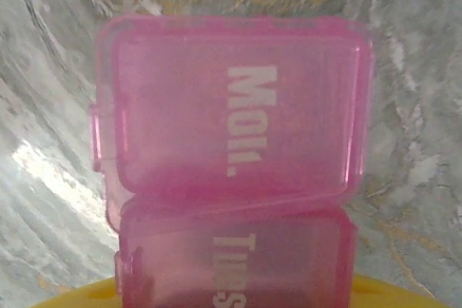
Where does the pill box at (234, 200) sit relative to the end effector, in its frame, along all three axes? -> right 0.0 in / up 1.3 in / back 0.5 in
